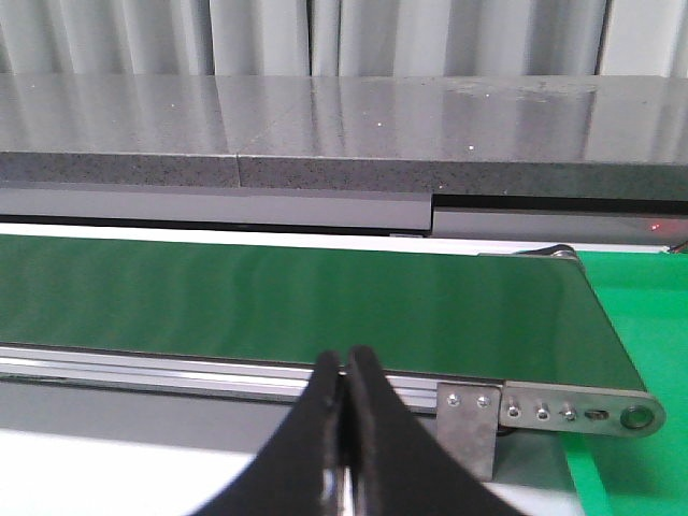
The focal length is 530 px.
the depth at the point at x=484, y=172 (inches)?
22.3 in
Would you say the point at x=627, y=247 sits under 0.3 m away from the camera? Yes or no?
no
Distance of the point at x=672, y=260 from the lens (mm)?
487 mm
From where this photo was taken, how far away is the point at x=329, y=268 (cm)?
40.4 cm
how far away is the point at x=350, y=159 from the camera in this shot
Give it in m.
0.581 m
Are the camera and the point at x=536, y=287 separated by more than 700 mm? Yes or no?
no
